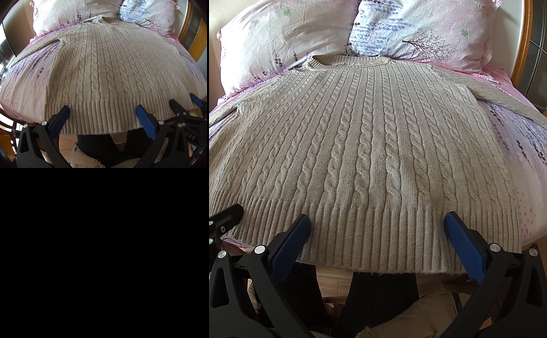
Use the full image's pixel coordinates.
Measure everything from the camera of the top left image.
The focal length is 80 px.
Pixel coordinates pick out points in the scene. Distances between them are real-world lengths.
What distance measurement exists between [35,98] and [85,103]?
0.373 feet

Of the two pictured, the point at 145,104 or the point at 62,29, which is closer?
the point at 145,104

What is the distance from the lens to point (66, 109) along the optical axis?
3.71 inches

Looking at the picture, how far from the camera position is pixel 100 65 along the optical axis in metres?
0.144

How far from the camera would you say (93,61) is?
0.485ft

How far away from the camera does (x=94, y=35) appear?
223mm

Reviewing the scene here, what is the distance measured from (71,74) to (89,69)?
0.033 m

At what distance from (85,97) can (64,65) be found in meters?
0.087

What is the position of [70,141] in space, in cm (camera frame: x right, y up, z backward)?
(-32.0, -55.7, -57.8)

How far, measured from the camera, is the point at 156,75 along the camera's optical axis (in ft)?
0.461

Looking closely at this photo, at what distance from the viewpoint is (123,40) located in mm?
213

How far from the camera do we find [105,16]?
294mm

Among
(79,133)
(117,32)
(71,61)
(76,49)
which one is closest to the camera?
(79,133)

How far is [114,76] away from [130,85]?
30 mm

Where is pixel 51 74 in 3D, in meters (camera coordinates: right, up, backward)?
(-0.095, 0.019, -0.124)

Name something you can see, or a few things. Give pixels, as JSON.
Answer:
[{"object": "pink floral bed", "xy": [25, 84]}, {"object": "beige cable-knit wool sweater", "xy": [103, 64]}]

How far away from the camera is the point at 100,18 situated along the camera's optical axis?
293mm

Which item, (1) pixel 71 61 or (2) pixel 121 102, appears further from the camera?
(1) pixel 71 61
